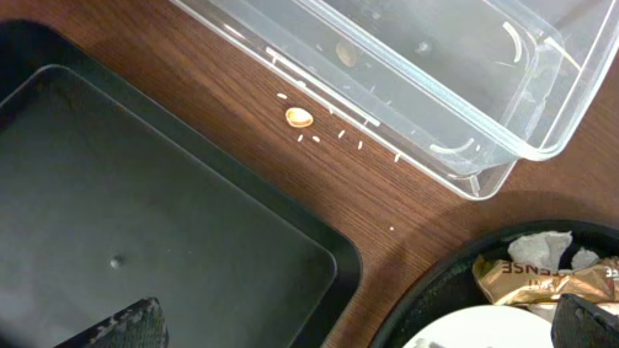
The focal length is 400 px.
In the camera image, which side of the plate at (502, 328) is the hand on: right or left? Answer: Left
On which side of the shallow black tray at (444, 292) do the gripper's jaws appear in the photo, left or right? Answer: Left
